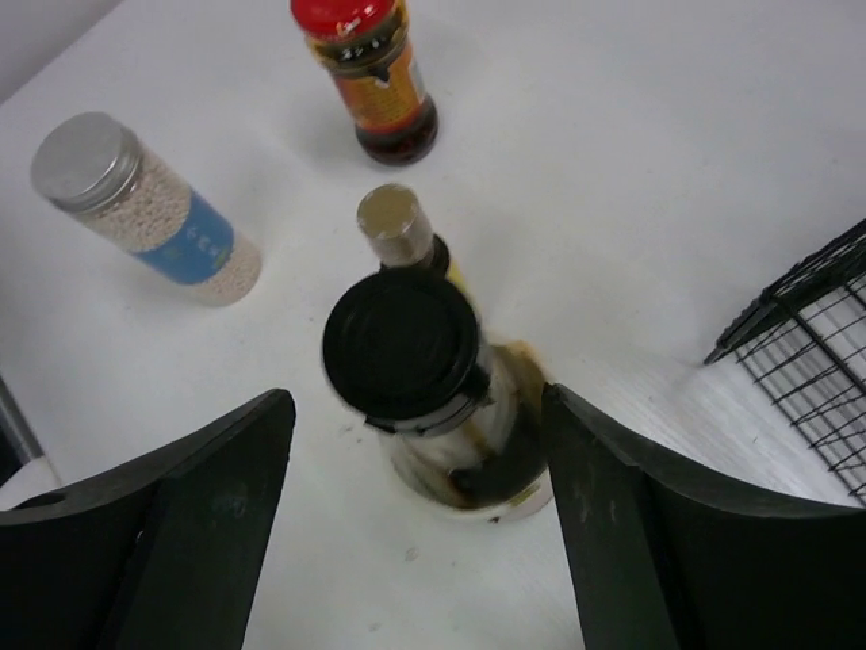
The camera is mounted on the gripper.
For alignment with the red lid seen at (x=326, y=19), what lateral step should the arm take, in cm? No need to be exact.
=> That's 5 cm to the left.
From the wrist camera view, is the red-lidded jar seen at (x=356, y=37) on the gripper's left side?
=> Yes
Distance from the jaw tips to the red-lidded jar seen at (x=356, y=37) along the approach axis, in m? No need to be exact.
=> About 0.24 m along the axis.
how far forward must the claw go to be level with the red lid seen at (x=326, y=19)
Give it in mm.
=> 243 mm more.
